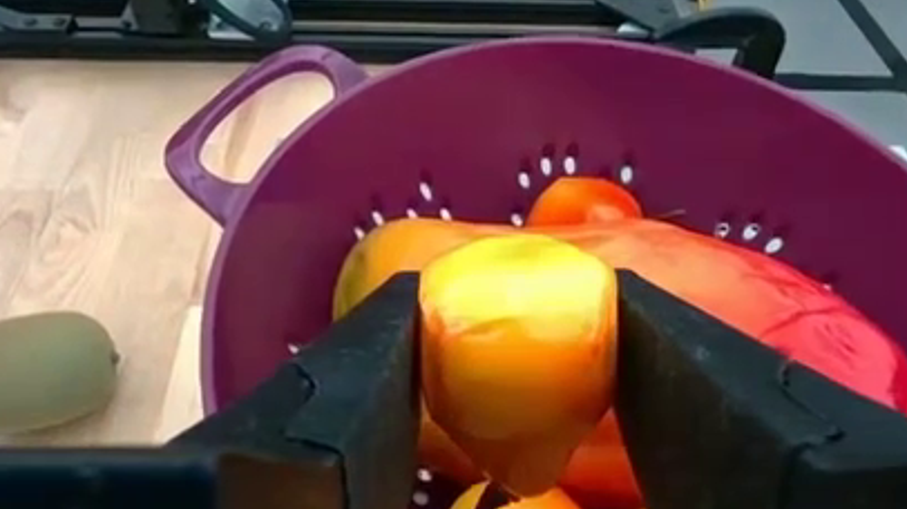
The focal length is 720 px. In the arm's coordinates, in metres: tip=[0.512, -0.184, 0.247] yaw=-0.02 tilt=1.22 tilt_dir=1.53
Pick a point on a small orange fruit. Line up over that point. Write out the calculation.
Small orange fruit: at (517, 338)
Going straight down, the gripper lands at: (510, 295)
Offset right in the image: about -0.002 m
Offset up in the image: about -0.017 m
Image right, in the arm's axes = (cos(yaw), sin(yaw)) = (cos(-0.02), sin(-0.02)) = (1.000, -0.020)
Image up, in the arm's axes = (-sin(yaw), cos(yaw)) = (0.020, 1.000)
Move = offset right * image right + offset up * image up = -0.002 * (1.000, -0.020) + (-0.017) * (0.020, 1.000) = (-0.002, -0.017) m
New position = tip + move = (0.512, -0.184) + (-0.002, -0.017) = (0.510, -0.201) m
Length of the move = sqrt((-0.002)^2 + (-0.017)^2) = 0.017 m
Lined up before moving (within 0.02 m)? 0.017 < 0.02, so yes
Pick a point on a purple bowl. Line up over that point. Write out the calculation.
Purple bowl: at (794, 217)
Going straight down, the gripper lands at: (510, 295)
Offset right in the image: about 0.077 m
Offset up in the image: about 0.055 m
Image right, in the arm's axes = (cos(yaw), sin(yaw)) = (cos(-0.02), sin(-0.02)) = (1.000, -0.020)
Image up, in the arm's axes = (-sin(yaw), cos(yaw)) = (0.020, 1.000)
Move = offset right * image right + offset up * image up = 0.077 * (1.000, -0.020) + 0.055 * (0.020, 1.000) = (0.078, 0.053) m
New position = tip + move = (0.512, -0.184) + (0.078, 0.053) = (0.590, -0.131) m
Length of the move = sqrt(0.078^2 + 0.053^2) = 0.094 m
Lined up before moving (within 0.02 m)? 0.094 >= 0.02, so no
